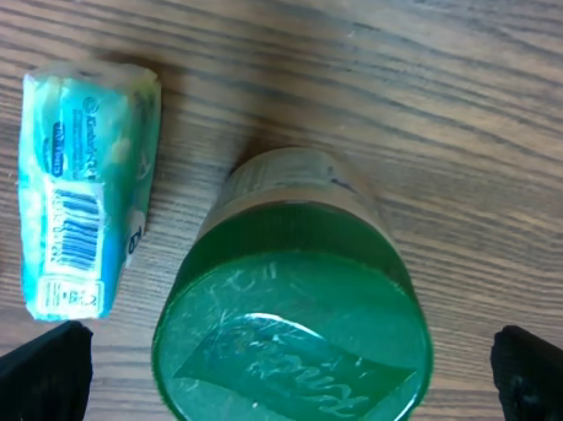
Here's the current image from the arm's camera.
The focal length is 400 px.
### left or right for the small teal packet @ (78, 225)
A. left
B. right
A

### Fingertips to the green lid @ (288, 335), what's the distance? A rough figure will do.
8 mm

### Quick one: in the hand's frame, is the small teal packet @ (78, 225) up or down from the tool line, and how far? A rough figure will do.
16 mm up

### Along the approach direction, how far must the gripper still advance to reach the small teal packet @ (78, 225)?
A. 11 mm
B. 30 mm
C. 18 mm
B

